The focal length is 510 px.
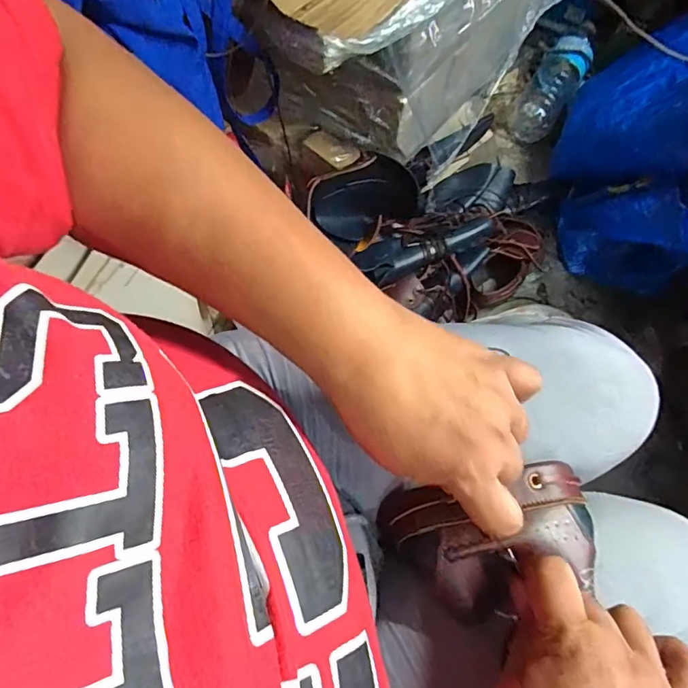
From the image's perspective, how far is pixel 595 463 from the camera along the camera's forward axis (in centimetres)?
34.0

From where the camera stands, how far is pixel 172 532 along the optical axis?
153 millimetres

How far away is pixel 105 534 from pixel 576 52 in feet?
3.316

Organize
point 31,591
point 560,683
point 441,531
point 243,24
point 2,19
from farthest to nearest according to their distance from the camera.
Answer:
1. point 243,24
2. point 441,531
3. point 560,683
4. point 2,19
5. point 31,591

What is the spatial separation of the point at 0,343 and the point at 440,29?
1.684ft

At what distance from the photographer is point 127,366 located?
0.164m

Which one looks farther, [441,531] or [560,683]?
[441,531]

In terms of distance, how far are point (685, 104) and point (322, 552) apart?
69.5 centimetres

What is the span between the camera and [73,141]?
0.218 m

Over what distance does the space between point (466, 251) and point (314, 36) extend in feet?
1.370

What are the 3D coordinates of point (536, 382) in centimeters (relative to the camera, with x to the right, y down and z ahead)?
(10.3, 2.1, 27.2)

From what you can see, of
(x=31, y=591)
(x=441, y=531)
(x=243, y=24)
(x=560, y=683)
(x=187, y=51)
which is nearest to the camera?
(x=31, y=591)

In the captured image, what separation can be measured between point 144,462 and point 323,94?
1.914 ft

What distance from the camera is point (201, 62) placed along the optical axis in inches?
16.06

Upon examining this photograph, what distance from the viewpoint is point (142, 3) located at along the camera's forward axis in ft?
1.229

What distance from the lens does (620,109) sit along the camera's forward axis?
2.357 feet

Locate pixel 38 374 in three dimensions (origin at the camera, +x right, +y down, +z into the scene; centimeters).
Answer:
(-8.6, 0.9, 14.2)

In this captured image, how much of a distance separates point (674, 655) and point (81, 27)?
1.352 feet

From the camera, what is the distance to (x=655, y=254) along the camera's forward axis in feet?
2.516

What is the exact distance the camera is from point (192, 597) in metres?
0.149

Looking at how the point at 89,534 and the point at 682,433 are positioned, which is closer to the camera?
the point at 89,534

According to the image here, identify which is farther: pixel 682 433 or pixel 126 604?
pixel 682 433

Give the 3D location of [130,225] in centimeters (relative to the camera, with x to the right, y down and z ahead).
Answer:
(-9.8, -5.5, 23.3)
